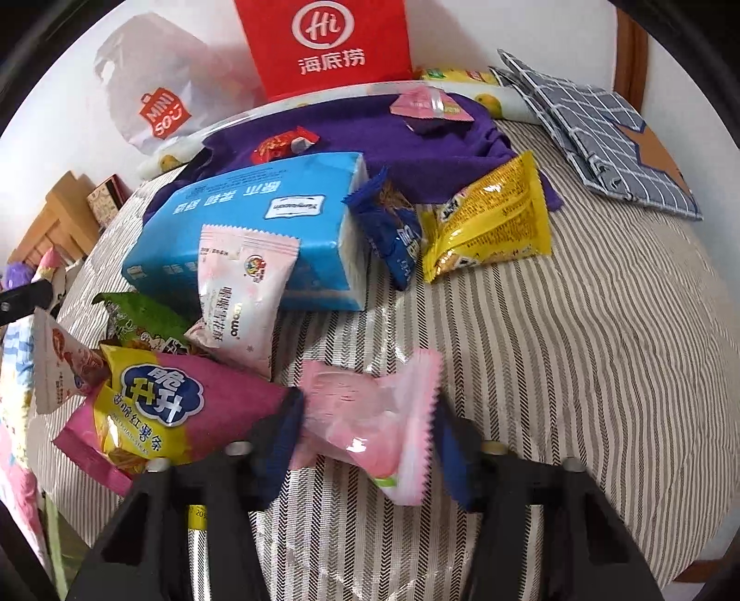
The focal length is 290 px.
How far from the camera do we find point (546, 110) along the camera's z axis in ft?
0.707

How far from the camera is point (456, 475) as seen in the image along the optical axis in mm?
72

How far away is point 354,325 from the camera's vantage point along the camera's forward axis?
0.151 metres

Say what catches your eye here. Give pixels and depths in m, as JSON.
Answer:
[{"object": "magenta-and-yellow bag", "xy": [156, 407], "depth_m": 0.082}, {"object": "blue tissue pack", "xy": [260, 222], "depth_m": 0.118}, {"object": "green packet", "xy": [139, 318], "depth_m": 0.115}, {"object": "pink snack packet", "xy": [351, 392], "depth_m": 0.112}, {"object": "striped bed", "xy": [578, 370], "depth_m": 0.118}, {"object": "pale pink packet", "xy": [240, 291], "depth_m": 0.112}]

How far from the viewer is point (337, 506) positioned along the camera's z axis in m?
0.106

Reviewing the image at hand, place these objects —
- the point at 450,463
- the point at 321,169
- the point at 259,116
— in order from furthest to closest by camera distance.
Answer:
the point at 259,116, the point at 321,169, the point at 450,463

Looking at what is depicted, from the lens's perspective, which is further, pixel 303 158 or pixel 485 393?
pixel 303 158

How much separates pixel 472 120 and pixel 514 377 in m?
0.245

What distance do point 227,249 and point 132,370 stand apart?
0.067 metres

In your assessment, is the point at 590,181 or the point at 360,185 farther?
the point at 590,181

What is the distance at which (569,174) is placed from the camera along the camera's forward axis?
0.212 m

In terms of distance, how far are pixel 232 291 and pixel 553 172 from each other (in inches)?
11.96

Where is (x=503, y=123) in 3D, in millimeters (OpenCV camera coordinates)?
(188, -269, 283)

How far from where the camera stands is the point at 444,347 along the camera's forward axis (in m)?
0.137

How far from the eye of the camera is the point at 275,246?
0.362ft

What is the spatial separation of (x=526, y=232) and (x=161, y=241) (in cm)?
21.4

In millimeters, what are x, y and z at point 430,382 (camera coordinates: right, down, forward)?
(22, 20, 91)

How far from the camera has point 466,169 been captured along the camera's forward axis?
0.169m
